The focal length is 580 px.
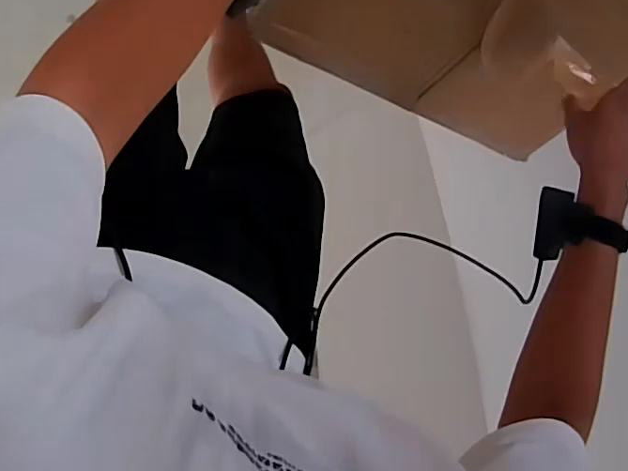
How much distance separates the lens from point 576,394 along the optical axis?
0.442m

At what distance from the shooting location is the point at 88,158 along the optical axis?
0.909ft

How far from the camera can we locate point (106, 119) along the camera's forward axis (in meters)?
0.327

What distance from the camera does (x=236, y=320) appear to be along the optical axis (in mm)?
521

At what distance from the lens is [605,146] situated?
504mm

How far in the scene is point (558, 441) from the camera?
38.1 centimetres

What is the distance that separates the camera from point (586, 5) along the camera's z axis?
1.927 feet

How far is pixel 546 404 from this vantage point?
1.457ft

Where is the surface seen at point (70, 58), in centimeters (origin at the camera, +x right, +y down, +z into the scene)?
(-14.2, -10.1, 30.5)

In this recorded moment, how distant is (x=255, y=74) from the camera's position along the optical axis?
853 millimetres
